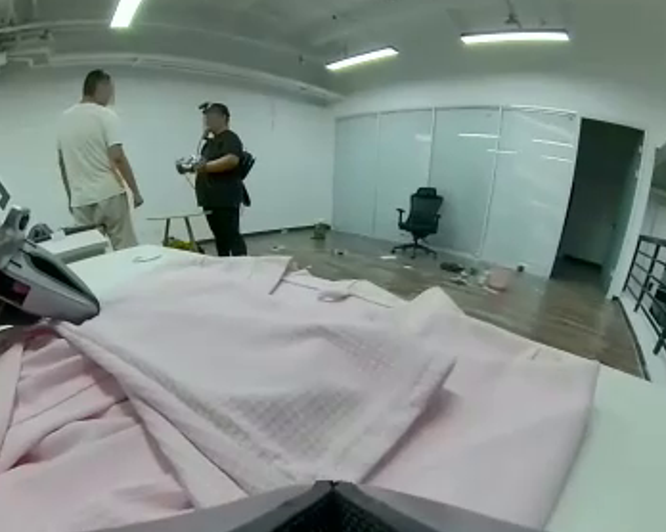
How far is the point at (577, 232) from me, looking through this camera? 4.581 m
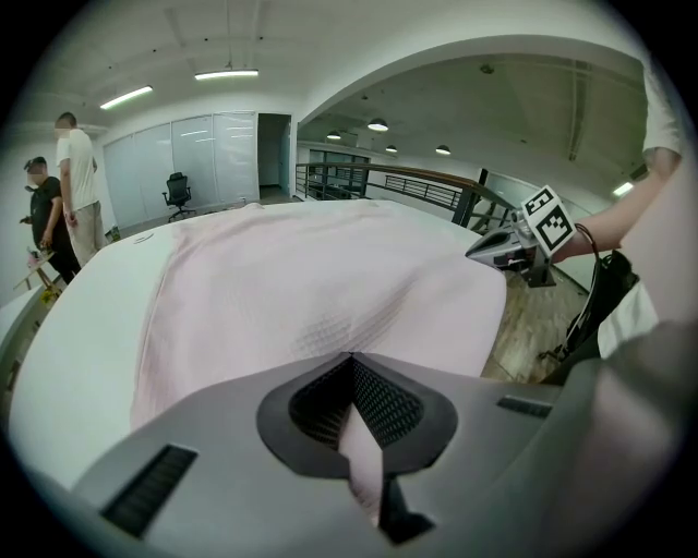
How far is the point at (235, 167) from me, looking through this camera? 3.391 m
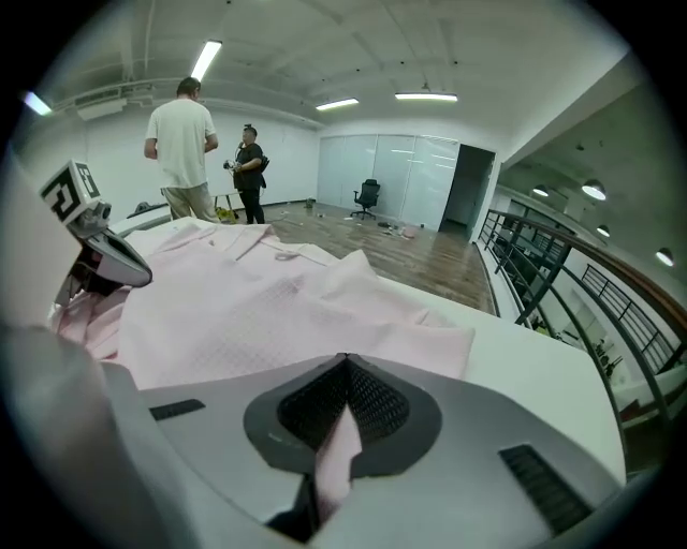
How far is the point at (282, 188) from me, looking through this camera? 4.654 m
